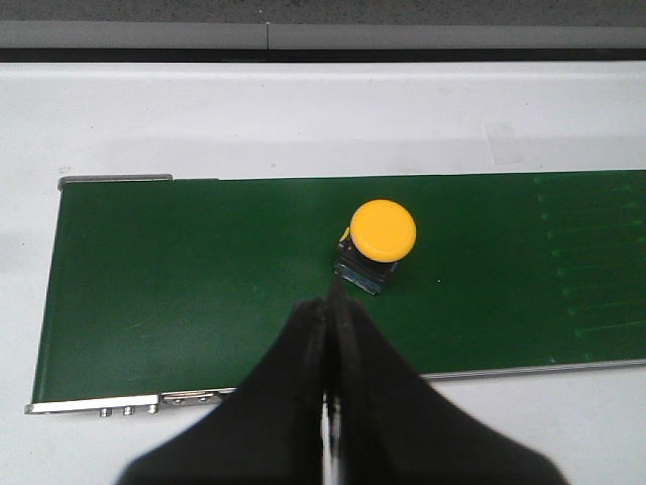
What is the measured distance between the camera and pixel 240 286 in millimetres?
341

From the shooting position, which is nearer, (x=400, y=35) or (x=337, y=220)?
(x=337, y=220)

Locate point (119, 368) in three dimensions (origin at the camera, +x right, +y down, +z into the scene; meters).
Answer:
(-0.128, 0.093, 0.313)

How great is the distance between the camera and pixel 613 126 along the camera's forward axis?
1.666ft

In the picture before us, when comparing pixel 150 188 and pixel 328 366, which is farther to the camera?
pixel 150 188

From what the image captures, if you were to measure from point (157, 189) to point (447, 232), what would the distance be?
8.50 inches

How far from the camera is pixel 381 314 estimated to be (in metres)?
0.34

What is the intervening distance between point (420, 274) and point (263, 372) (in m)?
0.28

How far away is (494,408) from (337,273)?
0.18 meters

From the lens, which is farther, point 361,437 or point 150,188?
point 150,188

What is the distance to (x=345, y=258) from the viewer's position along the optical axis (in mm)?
325

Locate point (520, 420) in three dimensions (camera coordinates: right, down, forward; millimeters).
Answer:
(152, 155, 386)

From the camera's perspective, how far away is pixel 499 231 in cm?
37.4

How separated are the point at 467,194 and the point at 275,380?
0.33m

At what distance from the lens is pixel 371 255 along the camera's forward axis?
0.965 feet

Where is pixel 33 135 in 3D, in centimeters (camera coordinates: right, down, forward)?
(-25.6, -7.4, 44.0)

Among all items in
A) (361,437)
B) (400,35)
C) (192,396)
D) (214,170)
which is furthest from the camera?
(400,35)

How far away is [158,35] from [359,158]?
0.721 ft

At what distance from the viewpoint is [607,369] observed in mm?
407

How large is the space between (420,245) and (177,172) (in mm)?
224

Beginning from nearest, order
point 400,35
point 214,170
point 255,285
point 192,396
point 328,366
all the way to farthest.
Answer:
point 328,366
point 192,396
point 255,285
point 214,170
point 400,35

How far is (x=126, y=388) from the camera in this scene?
309 mm

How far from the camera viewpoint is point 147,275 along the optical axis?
1.110 feet
